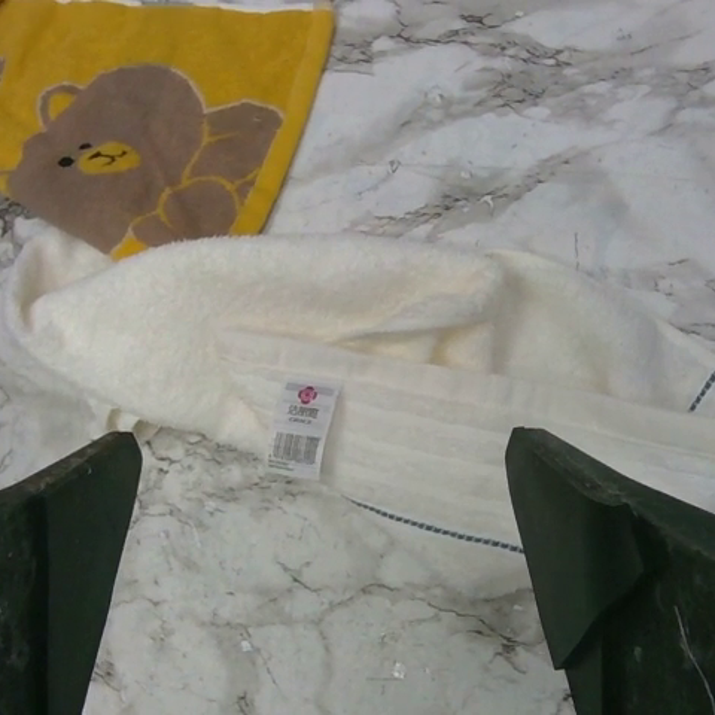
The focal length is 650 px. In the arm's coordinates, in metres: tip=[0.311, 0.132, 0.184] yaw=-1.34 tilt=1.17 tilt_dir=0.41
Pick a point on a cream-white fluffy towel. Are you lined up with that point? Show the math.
Cream-white fluffy towel: at (472, 343)
Spot straight below the gripper: (474, 485)
Offset right in the image ≈ 0.003 m
Offset up in the image ≈ 0.068 m
Image right, in the arm's axes = (cos(yaw), sin(yaw)) = (cos(-1.34), sin(-1.34)) = (0.229, -0.973)
Image up, in the arm's axes = (-sin(yaw), cos(yaw)) = (0.973, 0.229)
Move = offset right × image right + offset up × image up = 0.003 × (0.229, -0.973) + 0.068 × (0.973, 0.229) = (0.067, 0.013) m
Goal = tip + move = (0.311, 0.132) + (0.067, 0.013) = (0.378, 0.145) m
Distance to move = √(0.067² + 0.013²) = 0.068 m
Lined up (within 0.02 m)? 0.068 ≥ 0.02, so no
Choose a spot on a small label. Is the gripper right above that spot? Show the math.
Small label: at (307, 402)
Spot straight below the gripper: (474, 485)
Offset right in the image ≈ -0.073 m
Offset up in the image ≈ 0.040 m
Image right, in the arm's axes = (cos(yaw), sin(yaw)) = (cos(-1.34), sin(-1.34)) = (0.229, -0.973)
Image up, in the arm's axes = (-sin(yaw), cos(yaw)) = (0.973, 0.229)
Move = offset right × image right + offset up × image up = -0.073 × (0.229, -0.973) + 0.040 × (0.973, 0.229) = (0.022, 0.080) m
Goal = tip + move = (0.311, 0.132) + (0.022, 0.080) = (0.333, 0.212) m
Distance to move = √(0.022² + 0.080²) = 0.083 m
Lined up (within 0.02 m)? 0.083 ≥ 0.02, so no
